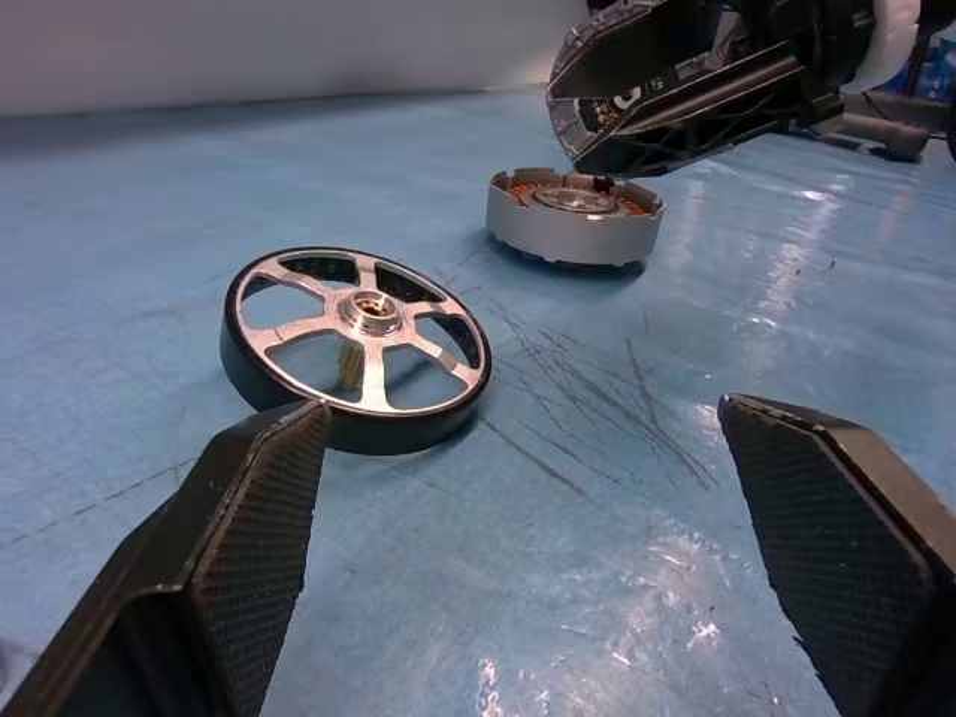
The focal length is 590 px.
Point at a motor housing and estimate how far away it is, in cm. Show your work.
Position in the image: (575, 215)
Edges: (487, 204), (656, 235)
Size in pixels = √((656 - 487)² + (235 - 204)²) = 172 px
Physical size ≈ 8.8 cm
Distance from the camera = focal length · physical size / size in pixels = 590 · 8.8 / 172 = 30.2 cm
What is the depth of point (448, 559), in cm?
14.1
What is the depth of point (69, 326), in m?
0.211
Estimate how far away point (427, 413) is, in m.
0.164
